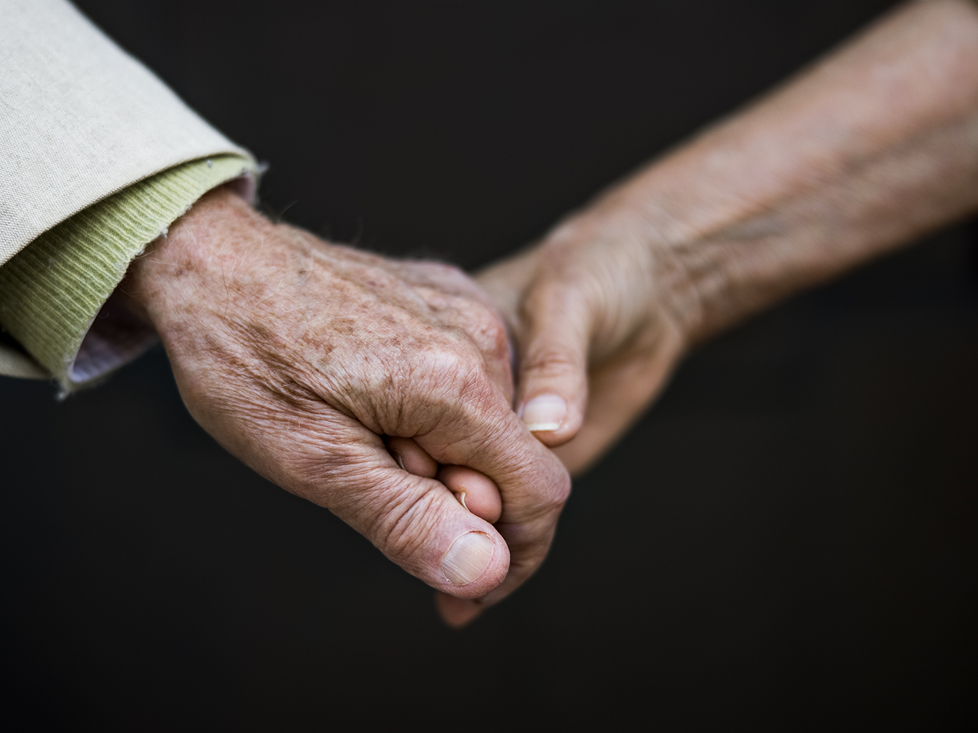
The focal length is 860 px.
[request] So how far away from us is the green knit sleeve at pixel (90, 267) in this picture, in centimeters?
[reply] Around 26.2 centimeters.
